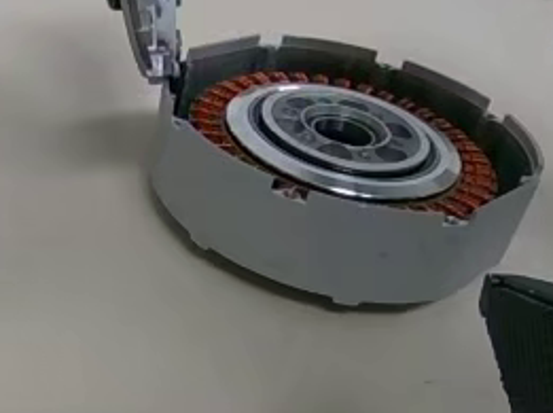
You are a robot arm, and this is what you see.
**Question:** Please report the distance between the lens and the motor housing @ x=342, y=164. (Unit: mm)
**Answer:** 194mm

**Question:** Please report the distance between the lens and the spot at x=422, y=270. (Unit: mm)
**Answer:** 182mm

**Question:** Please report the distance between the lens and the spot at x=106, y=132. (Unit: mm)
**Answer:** 227mm

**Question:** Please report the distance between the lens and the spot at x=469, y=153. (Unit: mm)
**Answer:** 219mm

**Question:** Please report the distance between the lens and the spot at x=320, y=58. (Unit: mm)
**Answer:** 245mm

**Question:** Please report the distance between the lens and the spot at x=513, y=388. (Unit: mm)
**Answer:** 104mm

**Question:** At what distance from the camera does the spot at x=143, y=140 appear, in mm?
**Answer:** 229mm

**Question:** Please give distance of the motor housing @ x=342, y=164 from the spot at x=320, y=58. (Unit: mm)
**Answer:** 61mm

